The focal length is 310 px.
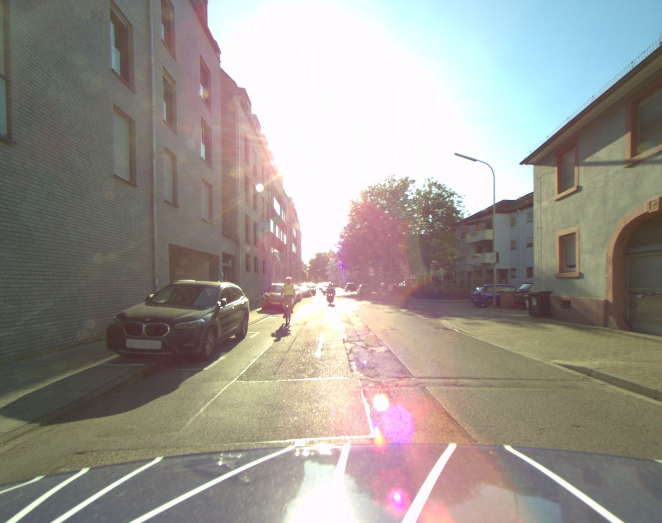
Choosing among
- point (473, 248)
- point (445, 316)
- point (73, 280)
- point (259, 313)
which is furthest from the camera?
point (473, 248)

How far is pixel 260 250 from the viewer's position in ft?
90.2

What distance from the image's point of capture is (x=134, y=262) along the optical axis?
9907 millimetres

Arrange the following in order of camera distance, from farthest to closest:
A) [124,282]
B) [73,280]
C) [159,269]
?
[159,269] > [124,282] > [73,280]

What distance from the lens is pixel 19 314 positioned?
6259 millimetres

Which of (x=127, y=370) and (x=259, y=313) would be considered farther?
(x=259, y=313)

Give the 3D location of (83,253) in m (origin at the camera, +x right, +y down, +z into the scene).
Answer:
(-5.97, -0.15, 7.99)

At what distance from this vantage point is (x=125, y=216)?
9.68 m

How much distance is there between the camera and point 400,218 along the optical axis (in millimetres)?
41997

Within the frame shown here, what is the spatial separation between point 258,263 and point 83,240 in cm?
1881

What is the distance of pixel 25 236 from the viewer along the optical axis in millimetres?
6562

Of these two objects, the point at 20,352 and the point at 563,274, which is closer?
the point at 20,352

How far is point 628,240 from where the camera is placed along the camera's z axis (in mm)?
8454

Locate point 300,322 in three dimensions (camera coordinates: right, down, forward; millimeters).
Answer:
(-1298, 2726, 13785)

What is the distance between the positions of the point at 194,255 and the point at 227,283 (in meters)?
2.57

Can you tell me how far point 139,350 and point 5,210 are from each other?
3.68m

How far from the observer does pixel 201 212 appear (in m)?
15.7

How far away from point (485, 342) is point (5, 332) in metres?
10.6

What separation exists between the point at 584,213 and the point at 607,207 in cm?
107

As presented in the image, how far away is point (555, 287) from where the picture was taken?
1170cm

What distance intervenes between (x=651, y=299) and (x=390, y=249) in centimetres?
3950

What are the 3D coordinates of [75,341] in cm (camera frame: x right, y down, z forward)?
(-594, 188, 750)

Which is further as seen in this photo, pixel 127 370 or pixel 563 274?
pixel 563 274
